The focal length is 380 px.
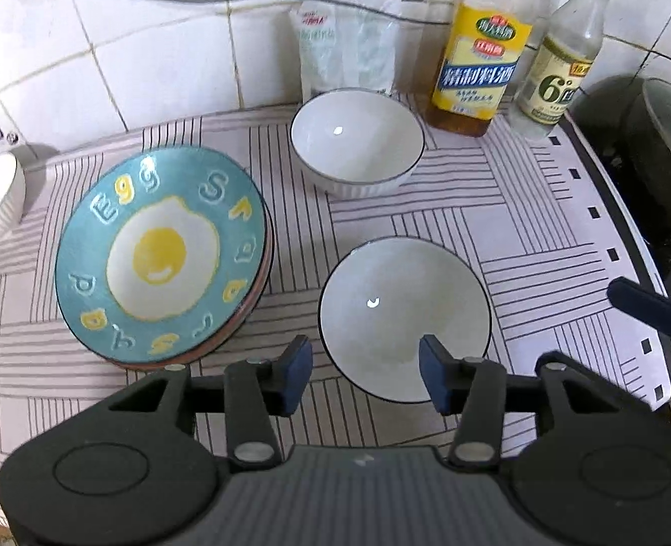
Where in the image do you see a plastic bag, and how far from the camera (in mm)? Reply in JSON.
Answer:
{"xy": [347, 46], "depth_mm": 314}

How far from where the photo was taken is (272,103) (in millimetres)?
413

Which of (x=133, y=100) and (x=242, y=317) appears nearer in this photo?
(x=242, y=317)

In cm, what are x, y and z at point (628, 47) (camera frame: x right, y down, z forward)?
(43.6, -33.7, 35.8)

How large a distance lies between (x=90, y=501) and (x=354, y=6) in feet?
1.255

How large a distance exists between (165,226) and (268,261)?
0.370ft

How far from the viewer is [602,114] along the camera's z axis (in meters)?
0.492

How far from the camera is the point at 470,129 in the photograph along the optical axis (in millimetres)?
393

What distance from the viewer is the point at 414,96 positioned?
16.81 inches

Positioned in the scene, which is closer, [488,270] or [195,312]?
[195,312]

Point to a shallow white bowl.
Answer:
(405, 318)

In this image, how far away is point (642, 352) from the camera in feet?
0.967

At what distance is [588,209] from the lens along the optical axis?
37.4 centimetres

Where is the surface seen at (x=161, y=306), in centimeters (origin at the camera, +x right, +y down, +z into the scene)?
(-14.3, 2.8, 28.6)

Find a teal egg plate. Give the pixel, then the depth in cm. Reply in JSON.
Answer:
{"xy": [161, 257], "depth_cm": 30.5}

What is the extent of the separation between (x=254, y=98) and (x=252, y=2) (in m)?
0.126

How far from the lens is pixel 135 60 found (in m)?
0.310

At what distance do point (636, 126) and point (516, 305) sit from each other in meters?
0.333

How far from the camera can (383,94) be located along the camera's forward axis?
1.114 ft

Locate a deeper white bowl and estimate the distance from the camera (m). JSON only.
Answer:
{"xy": [357, 143], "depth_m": 0.359}

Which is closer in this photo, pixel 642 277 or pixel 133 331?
pixel 133 331
